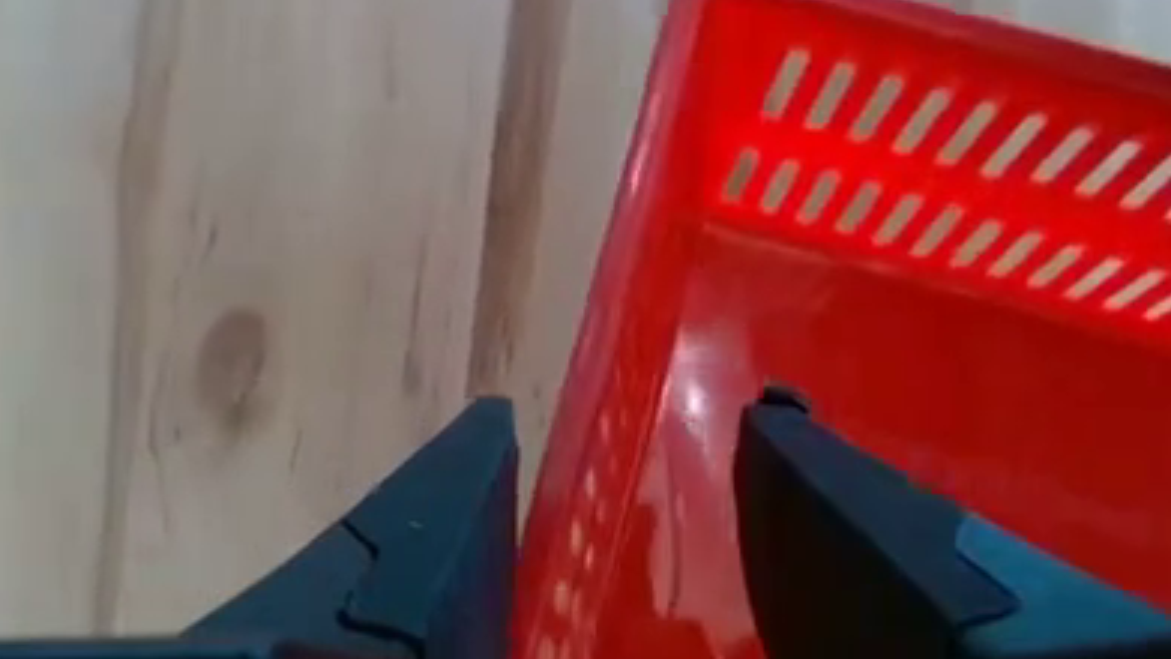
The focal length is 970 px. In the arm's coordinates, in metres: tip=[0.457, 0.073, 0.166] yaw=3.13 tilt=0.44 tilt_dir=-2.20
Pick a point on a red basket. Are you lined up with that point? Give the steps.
Red basket: pixel (1067, 354)
Spot straight below the gripper: (419, 331)
Gap right in the picture ≈ 0.113 m
Gap up in the picture ≈ 0.001 m
Picture right, in the arm's axes = (cos(yaw), sin(yaw)) = (cos(3.13), sin(3.13)) = (-1.000, 0.012)
Picture up, in the arm's axes = (-sin(yaw), cos(yaw)) = (-0.012, -1.000)
Move = gap right * picture right + gap up * picture up = 0.113 * (-1.000, 0.012) + 0.001 * (-0.012, -1.000) = (-0.113, 0.000) m
New position = tip + move = (0.457, 0.073) + (-0.113, 0.000) = (0.344, 0.073) m
Distance to move = sqrt((-0.113)^2 + 0.000^2) = 0.113 m
Lined up (within 0.02 m)? 0.113 >= 0.02, so no
